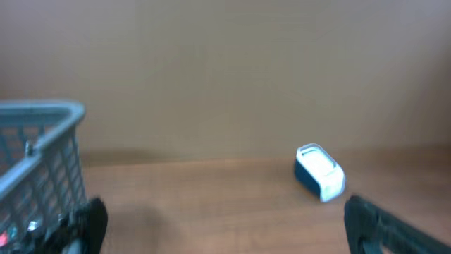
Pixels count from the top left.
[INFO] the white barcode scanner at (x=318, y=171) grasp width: 10.5 centimetres
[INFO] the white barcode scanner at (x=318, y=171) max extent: 15.5 centimetres
